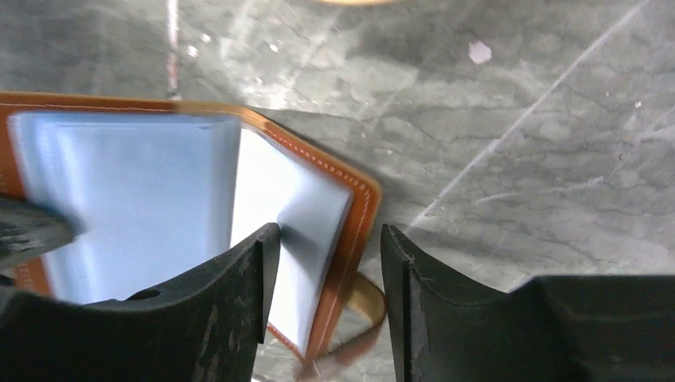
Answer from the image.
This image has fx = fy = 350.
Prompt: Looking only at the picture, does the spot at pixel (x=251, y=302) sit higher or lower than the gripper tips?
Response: lower

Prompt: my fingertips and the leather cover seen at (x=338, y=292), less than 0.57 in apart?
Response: no

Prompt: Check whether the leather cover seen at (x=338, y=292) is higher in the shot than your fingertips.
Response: no

